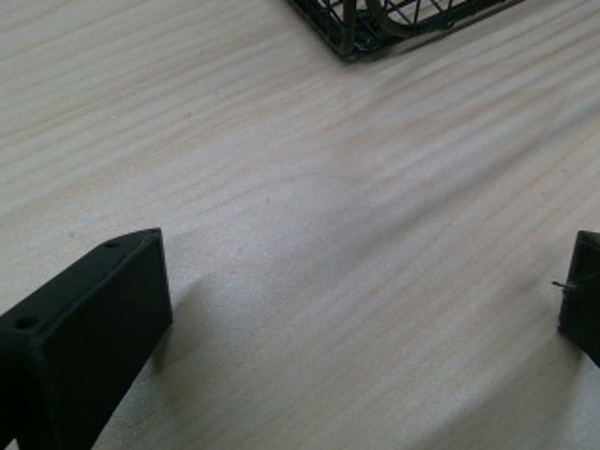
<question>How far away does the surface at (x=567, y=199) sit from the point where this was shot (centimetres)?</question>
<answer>10.7 centimetres, roughly.</answer>
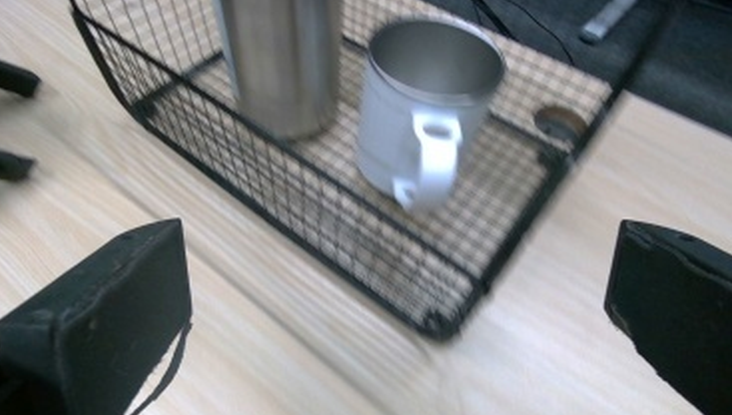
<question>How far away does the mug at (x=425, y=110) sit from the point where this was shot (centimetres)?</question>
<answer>24.4 centimetres, roughly.</answer>
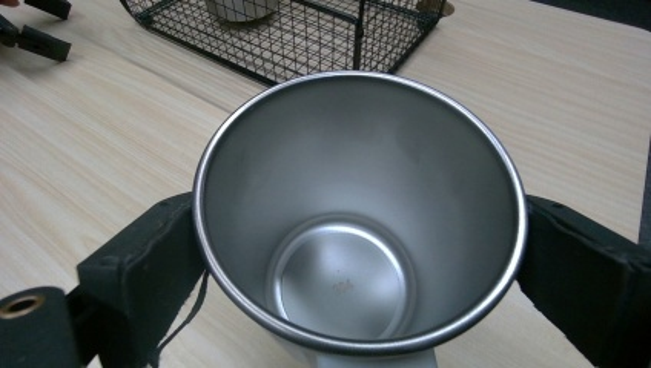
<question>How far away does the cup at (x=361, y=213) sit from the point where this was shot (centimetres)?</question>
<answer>13.6 centimetres, roughly.</answer>
